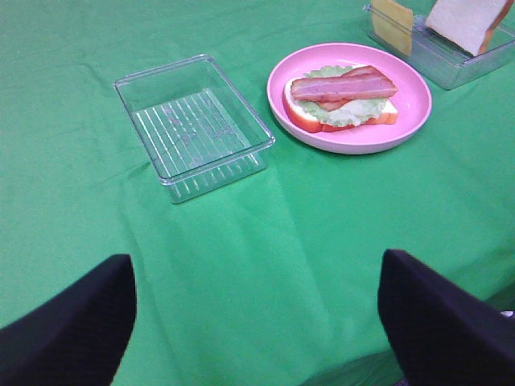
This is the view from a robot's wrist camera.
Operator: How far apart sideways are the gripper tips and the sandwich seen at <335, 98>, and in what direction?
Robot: To line the gripper up with the sandwich seen at <335, 98>, it needs to move 106 millimeters to the right.
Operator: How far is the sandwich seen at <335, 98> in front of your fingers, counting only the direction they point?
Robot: Along where the gripper points, the separation between its tips and the sandwich seen at <335, 98> is 404 millimeters.
